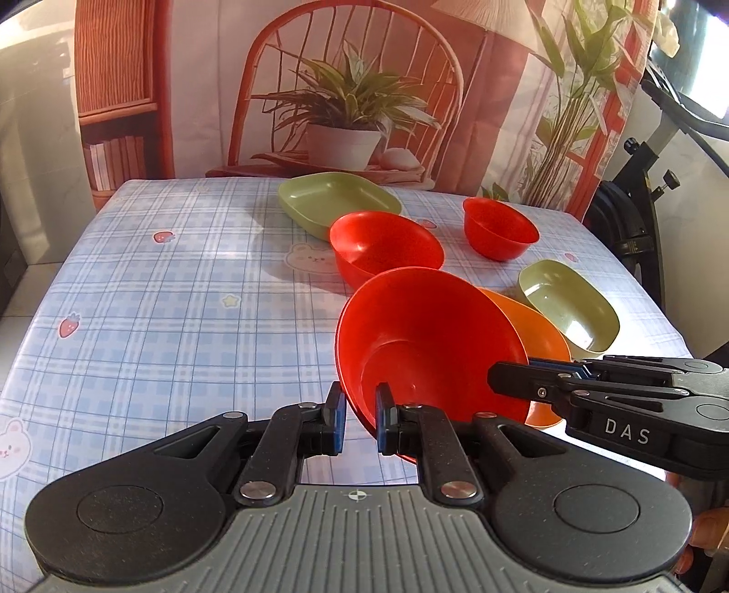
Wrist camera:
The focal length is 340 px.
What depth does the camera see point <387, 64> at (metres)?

~0.484 m

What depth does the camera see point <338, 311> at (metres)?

~0.327 m

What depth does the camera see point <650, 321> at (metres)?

~0.427 m

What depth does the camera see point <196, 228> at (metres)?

~0.383 m

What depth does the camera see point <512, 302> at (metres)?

~0.335 m

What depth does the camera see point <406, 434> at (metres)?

~0.097 m

